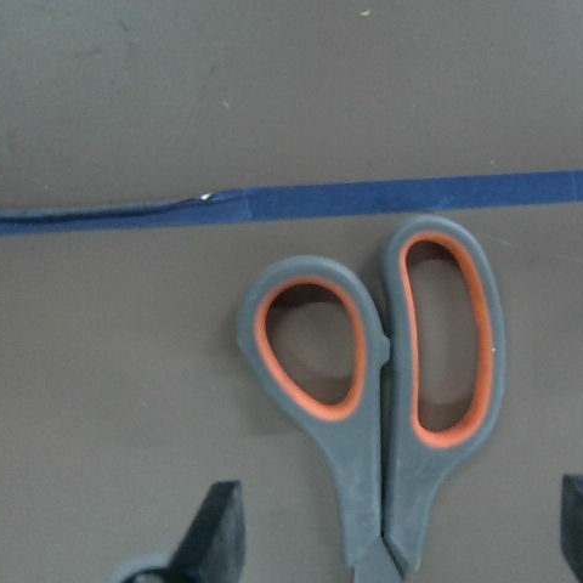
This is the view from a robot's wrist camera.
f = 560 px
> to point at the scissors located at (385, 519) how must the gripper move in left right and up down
0 centimeters left and 1 centimeter down in the tool frame.
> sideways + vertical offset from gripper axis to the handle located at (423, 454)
Approximately 1 centimeter right and 1 centimeter up.
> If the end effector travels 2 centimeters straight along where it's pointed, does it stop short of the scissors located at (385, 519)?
Nope.
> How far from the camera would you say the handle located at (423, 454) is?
Looks like 17 centimeters.
